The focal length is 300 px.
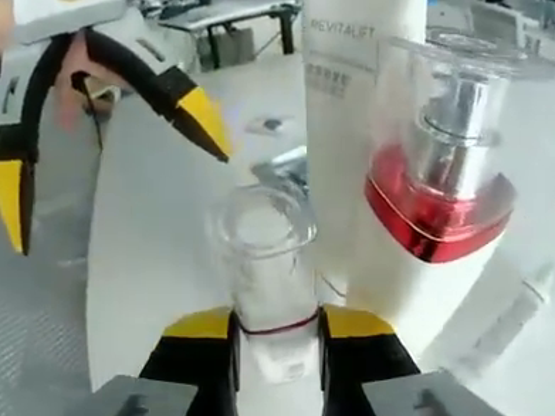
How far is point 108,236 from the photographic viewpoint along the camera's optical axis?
0.253 m

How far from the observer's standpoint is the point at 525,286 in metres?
0.164

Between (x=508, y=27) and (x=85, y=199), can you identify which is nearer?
(x=85, y=199)

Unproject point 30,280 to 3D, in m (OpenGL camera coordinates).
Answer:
(-0.241, -0.079, -0.216)

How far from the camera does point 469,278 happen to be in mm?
75

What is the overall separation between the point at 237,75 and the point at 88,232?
0.445 m

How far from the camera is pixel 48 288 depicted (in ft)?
0.687

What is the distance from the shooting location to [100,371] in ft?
0.509

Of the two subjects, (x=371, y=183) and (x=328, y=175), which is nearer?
(x=371, y=183)

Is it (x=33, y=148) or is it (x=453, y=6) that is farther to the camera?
(x=453, y=6)

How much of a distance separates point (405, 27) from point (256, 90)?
1.513ft

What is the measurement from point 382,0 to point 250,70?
58.9 centimetres

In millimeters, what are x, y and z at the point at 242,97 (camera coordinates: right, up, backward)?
(-59, 182, -472)

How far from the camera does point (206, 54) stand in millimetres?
1756

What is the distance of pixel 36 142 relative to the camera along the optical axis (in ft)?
0.409

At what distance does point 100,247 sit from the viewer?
24.3 centimetres

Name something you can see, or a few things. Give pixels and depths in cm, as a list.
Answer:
- upright white tube (348, 77): 8.9 cm
- pump bottle (433, 198): 6.4 cm
